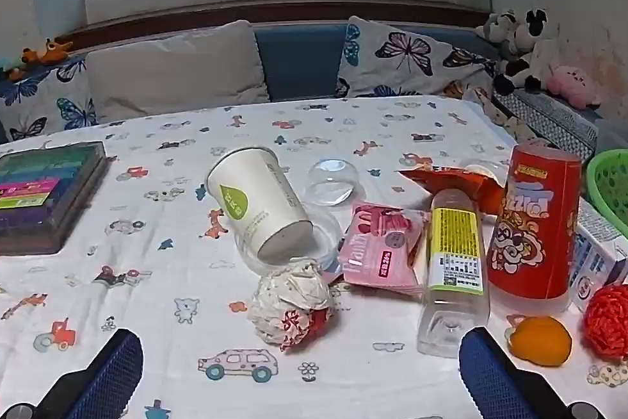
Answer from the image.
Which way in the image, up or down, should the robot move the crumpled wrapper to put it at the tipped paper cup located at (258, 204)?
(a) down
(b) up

b

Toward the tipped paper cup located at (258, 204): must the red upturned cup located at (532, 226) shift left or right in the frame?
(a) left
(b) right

a

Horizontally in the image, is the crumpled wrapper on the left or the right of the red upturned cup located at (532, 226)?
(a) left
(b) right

a

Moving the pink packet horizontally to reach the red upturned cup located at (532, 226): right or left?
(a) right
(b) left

a

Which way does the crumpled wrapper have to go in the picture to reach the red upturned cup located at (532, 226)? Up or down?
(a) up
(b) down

a

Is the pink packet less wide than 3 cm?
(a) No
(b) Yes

a

